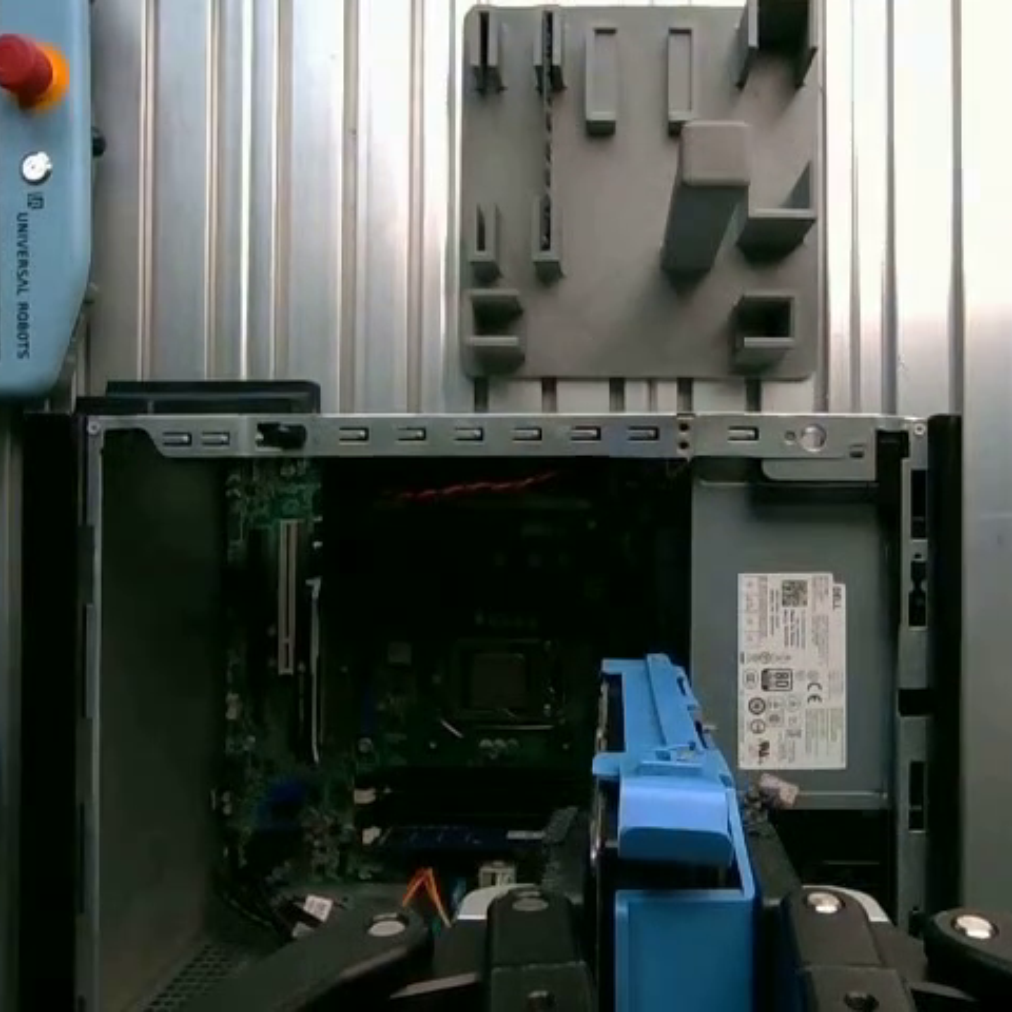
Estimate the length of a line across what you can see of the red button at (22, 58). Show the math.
Actual span: about 2.9 cm
Endpoints: (2, 88), (34, 43)
Span in the image = sqrt((34 - 2)^2 + (88 - 43)^2) = 55 px
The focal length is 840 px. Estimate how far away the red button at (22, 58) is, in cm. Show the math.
Depth = focal length * actual span / span in the image = 840 * 2.9 / 55 = 44.3 cm
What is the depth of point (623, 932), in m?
0.118
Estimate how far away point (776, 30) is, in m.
0.469
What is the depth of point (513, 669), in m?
0.466
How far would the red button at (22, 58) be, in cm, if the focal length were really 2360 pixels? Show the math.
Depth = focal length * actual span / span in the image = 2360 * 2.9 / 55 = 124.4 cm
